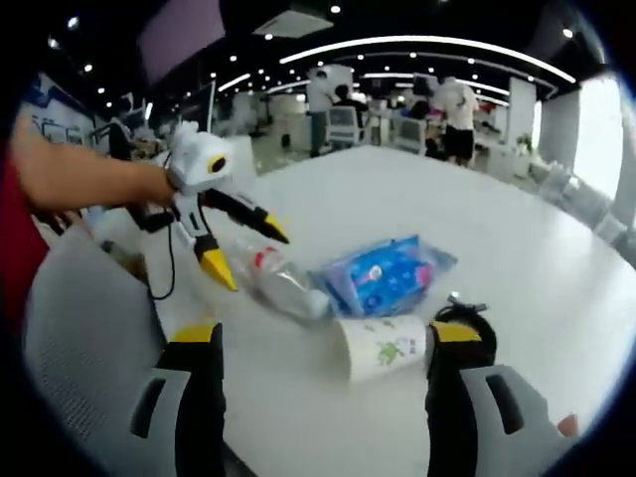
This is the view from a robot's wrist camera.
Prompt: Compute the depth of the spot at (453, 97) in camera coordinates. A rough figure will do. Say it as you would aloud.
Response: One hundred seventy-four centimetres.

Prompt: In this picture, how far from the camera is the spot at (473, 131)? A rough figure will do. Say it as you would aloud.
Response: One hundred eighty-three centimetres.

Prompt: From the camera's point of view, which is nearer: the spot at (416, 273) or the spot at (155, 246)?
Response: The spot at (416, 273).

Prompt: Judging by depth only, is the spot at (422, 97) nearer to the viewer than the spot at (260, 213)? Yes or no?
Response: No.

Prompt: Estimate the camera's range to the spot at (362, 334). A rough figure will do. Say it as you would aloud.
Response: Sixteen centimetres.

